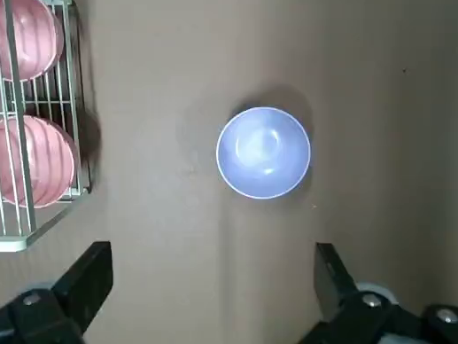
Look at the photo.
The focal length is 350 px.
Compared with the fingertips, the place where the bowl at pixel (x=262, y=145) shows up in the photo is higher.
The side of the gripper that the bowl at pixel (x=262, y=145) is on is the right.
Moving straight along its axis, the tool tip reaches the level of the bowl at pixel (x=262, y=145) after 371 millimetres.
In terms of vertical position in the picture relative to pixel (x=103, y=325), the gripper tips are further up.
